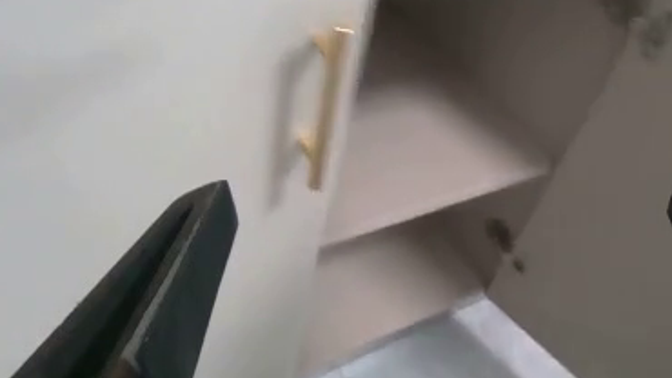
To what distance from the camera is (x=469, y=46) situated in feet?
2.761

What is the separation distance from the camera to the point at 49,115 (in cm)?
33.1

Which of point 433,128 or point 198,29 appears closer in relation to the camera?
point 198,29

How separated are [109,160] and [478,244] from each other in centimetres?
68.1

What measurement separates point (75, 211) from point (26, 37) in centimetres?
12.4

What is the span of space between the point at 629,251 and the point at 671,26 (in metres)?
0.277

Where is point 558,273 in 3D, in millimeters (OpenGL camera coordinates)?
(319, -121, -811)

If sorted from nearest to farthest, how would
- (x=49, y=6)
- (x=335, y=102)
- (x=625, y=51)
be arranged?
(x=49, y=6) < (x=335, y=102) < (x=625, y=51)

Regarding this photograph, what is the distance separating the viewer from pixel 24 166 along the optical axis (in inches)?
13.54

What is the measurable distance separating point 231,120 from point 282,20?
0.076 metres

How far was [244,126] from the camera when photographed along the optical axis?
414 millimetres

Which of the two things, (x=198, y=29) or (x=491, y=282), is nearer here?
(x=198, y=29)

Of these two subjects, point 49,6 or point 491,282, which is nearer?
point 49,6

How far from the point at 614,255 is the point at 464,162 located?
231mm

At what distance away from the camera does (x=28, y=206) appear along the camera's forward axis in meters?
0.365

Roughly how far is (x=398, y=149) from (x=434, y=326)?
1.326 ft

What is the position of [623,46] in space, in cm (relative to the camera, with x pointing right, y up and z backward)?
(32.4, 16.1, -63.9)

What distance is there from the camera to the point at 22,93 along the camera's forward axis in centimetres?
31.4

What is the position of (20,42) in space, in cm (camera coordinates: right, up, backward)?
(-14.3, 6.7, -29.7)

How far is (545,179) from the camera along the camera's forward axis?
0.781m

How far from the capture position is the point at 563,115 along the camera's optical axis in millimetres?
738

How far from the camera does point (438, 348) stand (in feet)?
3.248

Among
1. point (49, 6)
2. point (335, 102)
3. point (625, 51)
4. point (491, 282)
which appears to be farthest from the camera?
point (491, 282)
